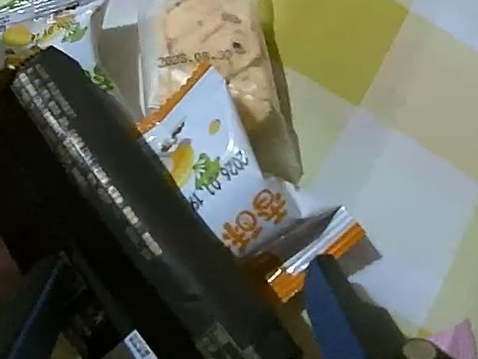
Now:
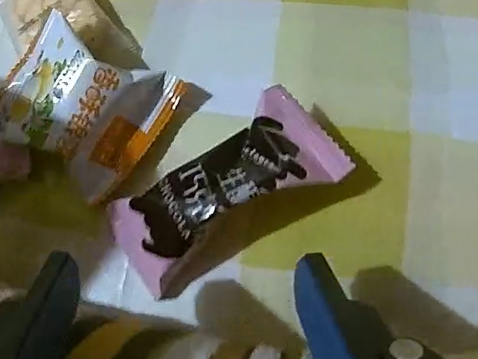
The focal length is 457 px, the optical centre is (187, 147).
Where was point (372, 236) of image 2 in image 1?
out of view
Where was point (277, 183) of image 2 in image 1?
out of view
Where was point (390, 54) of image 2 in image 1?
out of view
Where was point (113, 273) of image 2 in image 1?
out of view
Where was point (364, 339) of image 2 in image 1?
on the gripper
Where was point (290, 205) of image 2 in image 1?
out of view
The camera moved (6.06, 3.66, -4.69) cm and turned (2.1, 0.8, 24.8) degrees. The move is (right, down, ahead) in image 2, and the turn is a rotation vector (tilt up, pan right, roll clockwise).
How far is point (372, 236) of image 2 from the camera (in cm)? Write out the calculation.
In image 1: out of view, so can't triangulate
Estimated depth ≈ 14.7 cm
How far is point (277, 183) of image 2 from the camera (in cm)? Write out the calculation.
In image 1: out of view, so can't triangulate
Estimated depth ≈ 14.1 cm
